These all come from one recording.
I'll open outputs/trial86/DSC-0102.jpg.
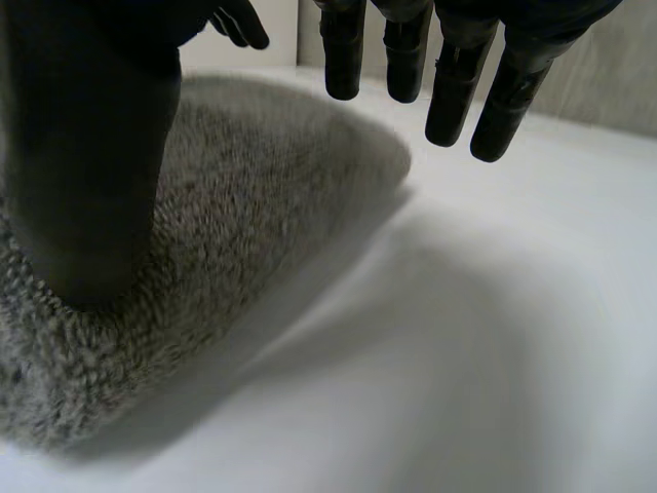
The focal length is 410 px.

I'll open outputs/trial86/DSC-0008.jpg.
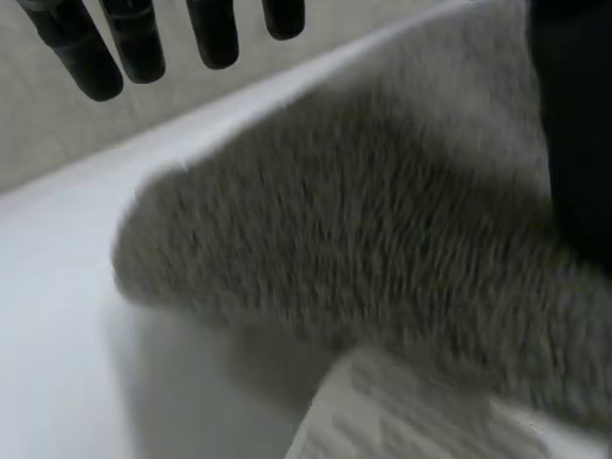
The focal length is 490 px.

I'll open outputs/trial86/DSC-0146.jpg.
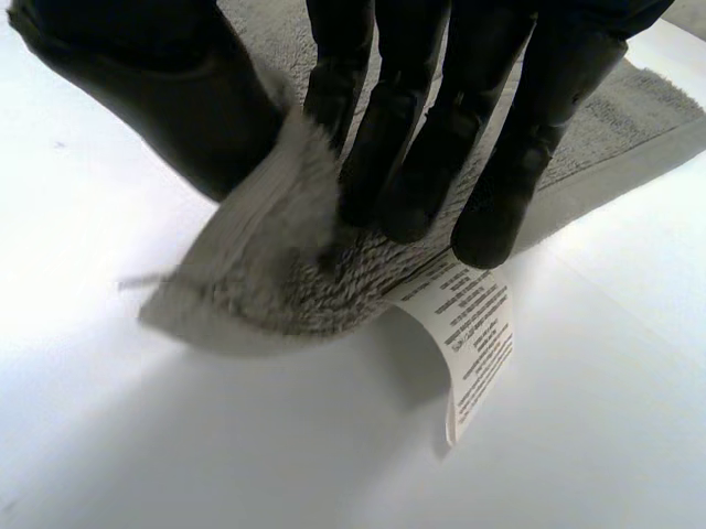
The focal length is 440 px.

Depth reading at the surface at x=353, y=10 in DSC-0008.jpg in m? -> 0.746
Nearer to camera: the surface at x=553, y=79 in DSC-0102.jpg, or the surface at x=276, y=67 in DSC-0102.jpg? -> surface at x=553, y=79 in DSC-0102.jpg
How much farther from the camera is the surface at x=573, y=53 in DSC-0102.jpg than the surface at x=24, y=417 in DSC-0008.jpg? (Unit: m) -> 0.240
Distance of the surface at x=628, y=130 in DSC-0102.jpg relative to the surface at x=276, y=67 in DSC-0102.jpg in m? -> 0.652
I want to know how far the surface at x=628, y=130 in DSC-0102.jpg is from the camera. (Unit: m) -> 0.525
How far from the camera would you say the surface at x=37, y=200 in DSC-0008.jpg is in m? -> 0.532
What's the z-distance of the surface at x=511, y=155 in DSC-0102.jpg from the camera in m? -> 0.401
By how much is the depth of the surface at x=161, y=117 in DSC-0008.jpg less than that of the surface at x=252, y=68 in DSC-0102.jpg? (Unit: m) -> 0.193
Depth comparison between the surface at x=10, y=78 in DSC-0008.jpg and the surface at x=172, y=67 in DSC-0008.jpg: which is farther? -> surface at x=172, y=67 in DSC-0008.jpg
